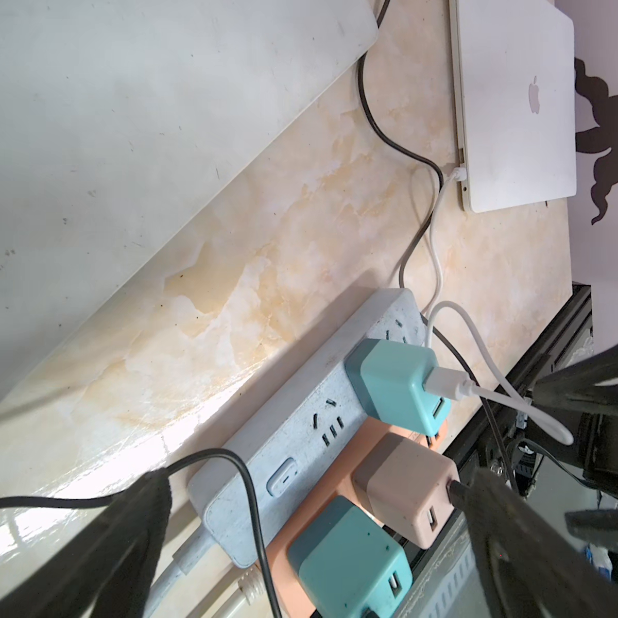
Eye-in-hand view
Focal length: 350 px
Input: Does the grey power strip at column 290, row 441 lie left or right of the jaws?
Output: Left
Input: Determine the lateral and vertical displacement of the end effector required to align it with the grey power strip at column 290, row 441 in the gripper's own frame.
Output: Left: 10 mm, down: 52 mm
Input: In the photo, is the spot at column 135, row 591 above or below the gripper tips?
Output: Below
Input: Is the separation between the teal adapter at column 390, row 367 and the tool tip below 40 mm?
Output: No
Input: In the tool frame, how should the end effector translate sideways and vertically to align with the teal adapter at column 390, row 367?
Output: Right: 41 mm, down: 22 mm
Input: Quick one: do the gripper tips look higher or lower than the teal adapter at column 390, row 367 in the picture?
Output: Lower
